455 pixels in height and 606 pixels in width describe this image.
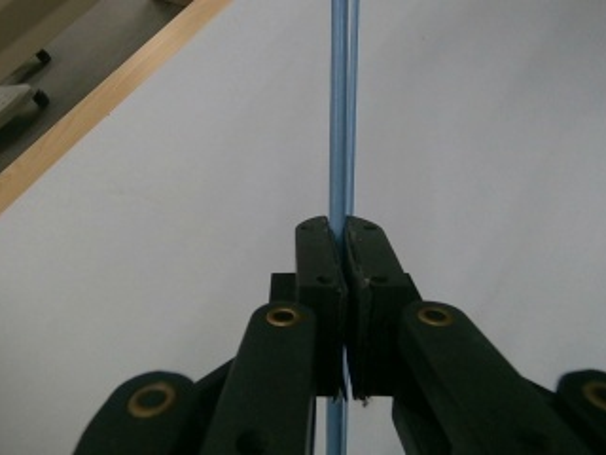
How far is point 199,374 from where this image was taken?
0.737 ft

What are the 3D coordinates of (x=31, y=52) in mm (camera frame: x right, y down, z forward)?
(-804, -519, 1189)

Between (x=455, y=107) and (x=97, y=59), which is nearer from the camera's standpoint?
(x=455, y=107)

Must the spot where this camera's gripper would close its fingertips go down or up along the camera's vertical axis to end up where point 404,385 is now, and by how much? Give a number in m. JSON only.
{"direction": "down", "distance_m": 0.022}

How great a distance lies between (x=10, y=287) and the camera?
0.300m

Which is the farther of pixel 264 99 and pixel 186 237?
pixel 264 99

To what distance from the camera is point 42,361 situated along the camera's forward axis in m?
0.258

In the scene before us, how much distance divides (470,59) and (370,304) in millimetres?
267

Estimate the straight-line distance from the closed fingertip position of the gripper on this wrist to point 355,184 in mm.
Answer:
153

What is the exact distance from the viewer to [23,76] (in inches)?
67.94

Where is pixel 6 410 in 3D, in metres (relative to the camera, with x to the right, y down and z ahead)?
(-0.183, 0.113, 0.247)

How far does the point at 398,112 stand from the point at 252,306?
6.33 inches

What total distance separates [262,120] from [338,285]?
0.843 ft

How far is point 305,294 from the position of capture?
7.8 centimetres

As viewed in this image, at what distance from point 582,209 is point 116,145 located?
34.0 cm

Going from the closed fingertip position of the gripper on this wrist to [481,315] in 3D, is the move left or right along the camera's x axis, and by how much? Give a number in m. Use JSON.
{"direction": "right", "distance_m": 0.079}

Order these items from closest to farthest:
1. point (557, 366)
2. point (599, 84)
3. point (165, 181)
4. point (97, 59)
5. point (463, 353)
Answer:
point (463, 353) → point (557, 366) → point (599, 84) → point (165, 181) → point (97, 59)

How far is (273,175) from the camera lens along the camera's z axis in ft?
0.932

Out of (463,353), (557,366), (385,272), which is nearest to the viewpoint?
(463,353)

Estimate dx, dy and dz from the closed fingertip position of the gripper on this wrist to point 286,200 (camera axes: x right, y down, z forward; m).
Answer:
(-0.018, -0.025, 0.156)

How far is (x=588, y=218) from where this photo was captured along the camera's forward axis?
0.687ft

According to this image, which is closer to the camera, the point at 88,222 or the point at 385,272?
the point at 385,272

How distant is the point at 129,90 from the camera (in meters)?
0.425

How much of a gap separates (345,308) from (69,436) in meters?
0.226

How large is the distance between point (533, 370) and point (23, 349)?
0.985 ft

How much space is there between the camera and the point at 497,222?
0.728 ft

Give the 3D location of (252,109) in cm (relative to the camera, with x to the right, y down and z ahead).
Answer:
(-4.0, -9.4, 32.5)
